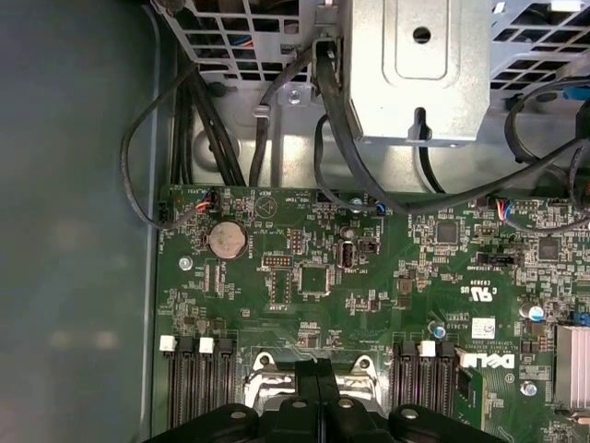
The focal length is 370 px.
What's the range from the camera to the spot at pixel (464, 43) (cm)? Round it. Spell it out.
Answer: Twelve centimetres.
How far is the spot at pixel (364, 121) from where the picture was taken (cm)? Round it. Spell it out.
Answer: Twelve centimetres.
Say how far the spot at pixel (78, 170) is from the spot at pixel (234, 146). Measure in cm. Round it. Spell it out.
Answer: Ten centimetres.
Tell me the distance between the camera and the spot at pixel (234, 146). Measure in cm. Round it. Spell it out.
Answer: Twenty-two centimetres.
